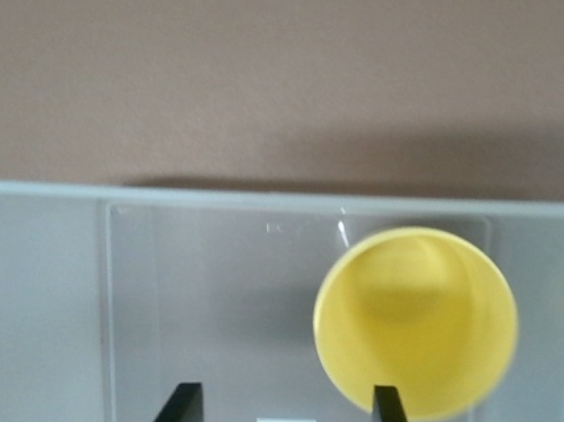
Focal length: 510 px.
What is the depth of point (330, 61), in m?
0.27
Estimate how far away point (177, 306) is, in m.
0.29
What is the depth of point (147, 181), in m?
0.28
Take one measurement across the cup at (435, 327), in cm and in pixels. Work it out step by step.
True span: about 7.7 cm
Edges: (316, 299), (515, 347)
Apparent span = sqrt((515 - 316)^2 + (347 - 299)^2) = 205 px
